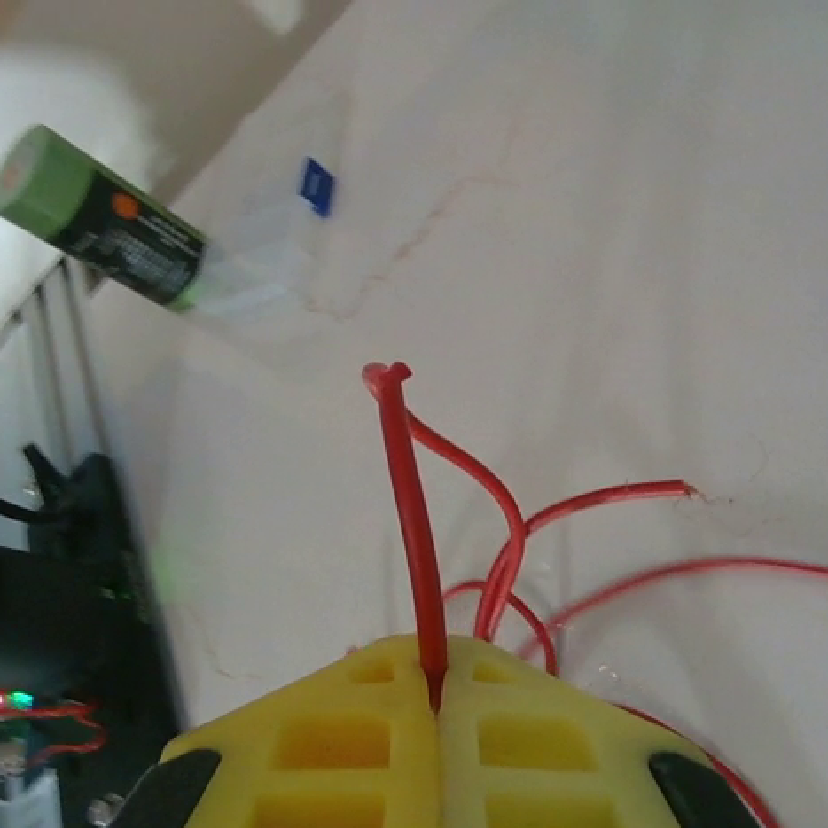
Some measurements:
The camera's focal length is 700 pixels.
- open gripper how much for the green-topped cylinder at pixel (101, 217) in m? Format: JSON
- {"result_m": 0.047}
